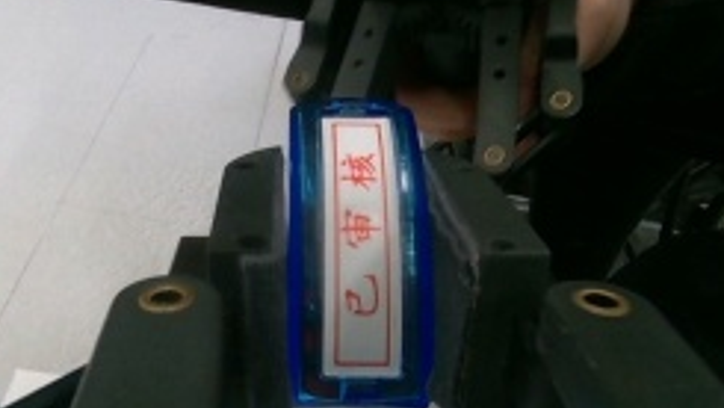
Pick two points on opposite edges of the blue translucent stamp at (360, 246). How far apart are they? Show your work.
Actual span ≈ 5.1 cm
Edges: (360, 102), (360, 403)
Apparent span = 403 - 102 = 301 px
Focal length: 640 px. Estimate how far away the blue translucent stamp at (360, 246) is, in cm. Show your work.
Distance = focal length × actual span / apparent span = 640 × 5.1 / 301 = 10.8 cm
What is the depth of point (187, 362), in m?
0.07
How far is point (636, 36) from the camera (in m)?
0.24
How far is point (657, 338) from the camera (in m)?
0.07
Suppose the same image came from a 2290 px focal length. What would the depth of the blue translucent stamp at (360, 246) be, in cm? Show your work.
Distance = focal length × actual span / apparent span = 2290 × 5.1 / 301 = 38.8 cm
